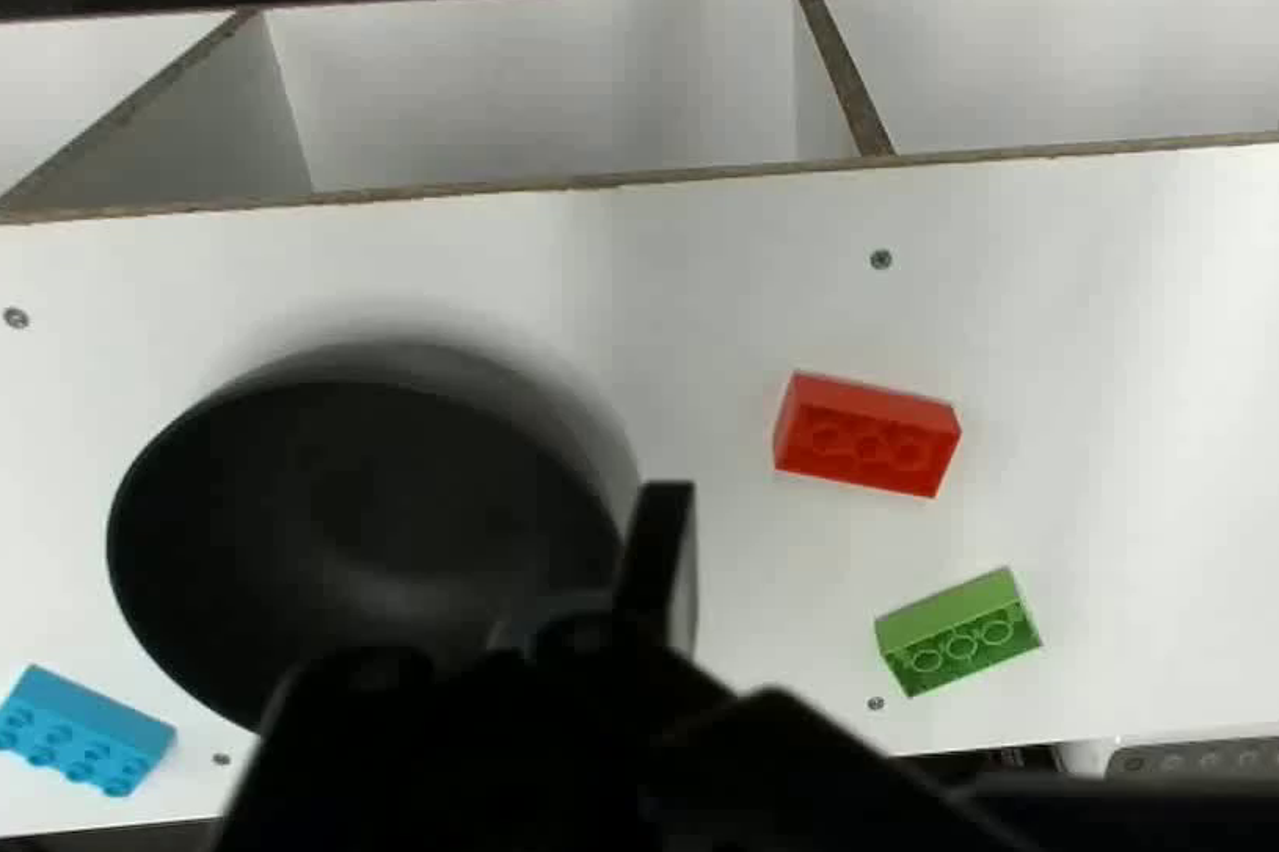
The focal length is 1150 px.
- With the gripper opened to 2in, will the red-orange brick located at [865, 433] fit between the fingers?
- Yes
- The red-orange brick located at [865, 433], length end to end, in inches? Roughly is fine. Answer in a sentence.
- At full length, the red-orange brick located at [865, 433] measures close to 3in.
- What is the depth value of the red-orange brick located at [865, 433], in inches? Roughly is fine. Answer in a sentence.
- The red-orange brick located at [865, 433] is at a depth of 17in.
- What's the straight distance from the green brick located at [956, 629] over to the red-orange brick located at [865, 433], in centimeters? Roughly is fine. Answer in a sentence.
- The actual distance between the green brick located at [956, 629] and the red-orange brick located at [865, 433] is close to 12cm.
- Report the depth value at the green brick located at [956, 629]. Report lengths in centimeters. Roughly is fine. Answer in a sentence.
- From the lens, the green brick located at [956, 629] is about 50cm away.
